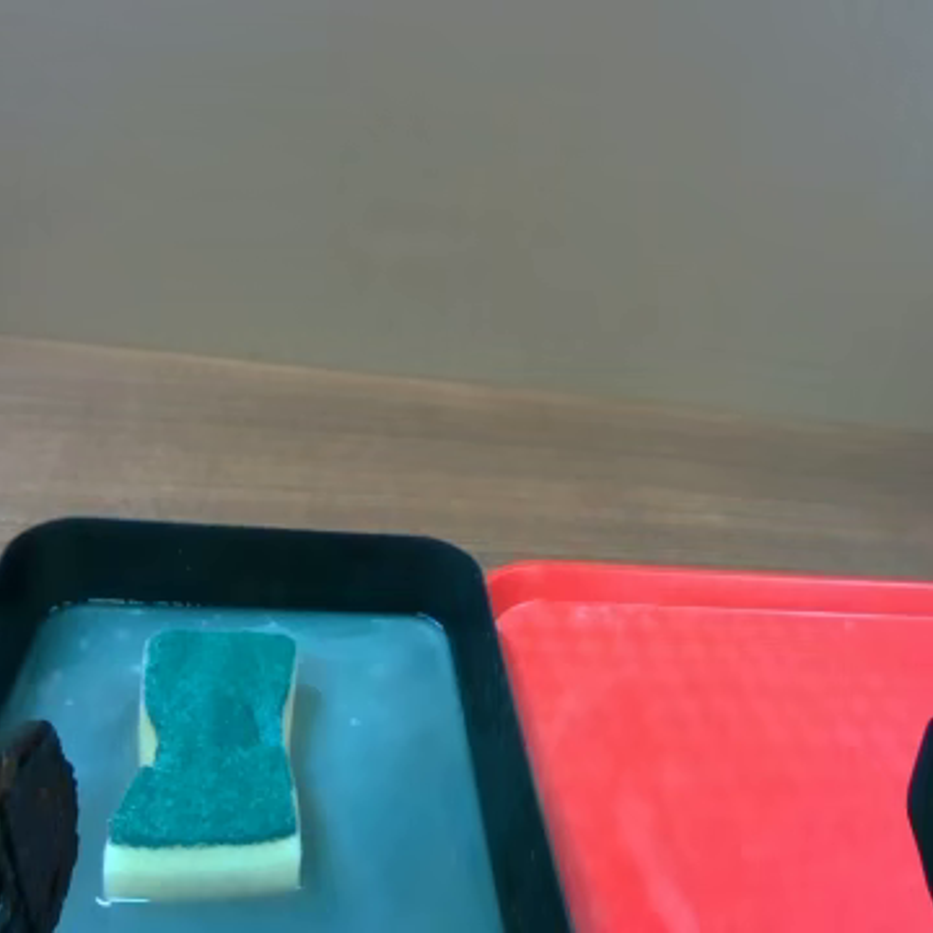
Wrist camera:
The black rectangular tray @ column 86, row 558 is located 12 in from the end effector's fingertips.
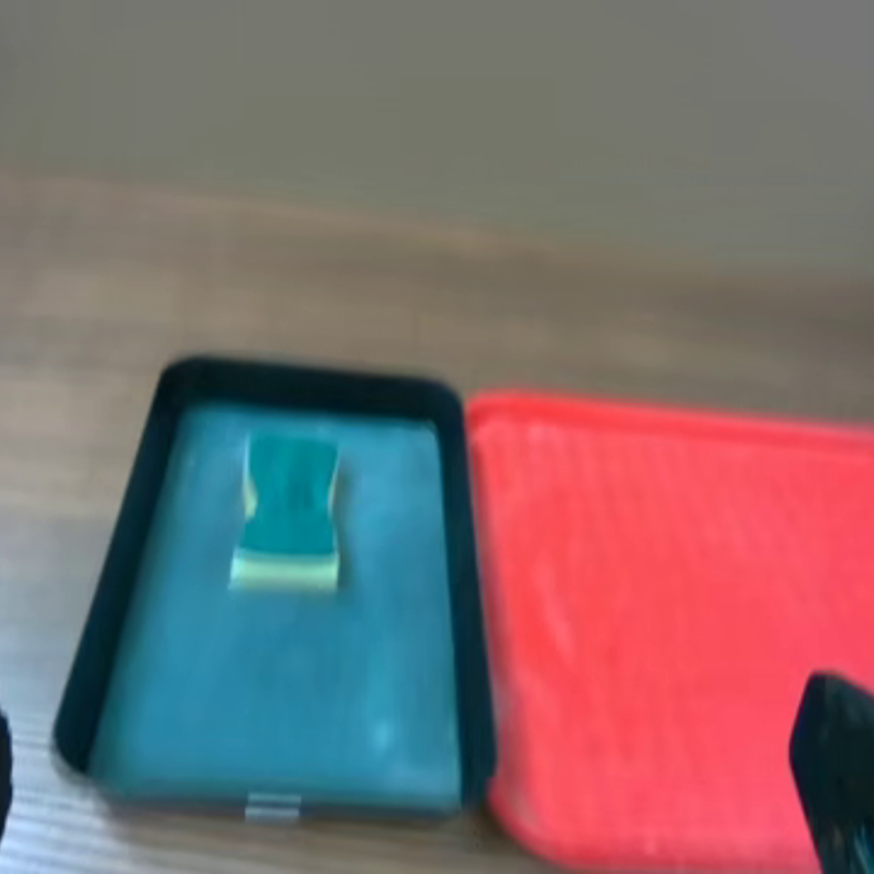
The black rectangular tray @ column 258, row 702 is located 12 in from the end effector's fingertips.
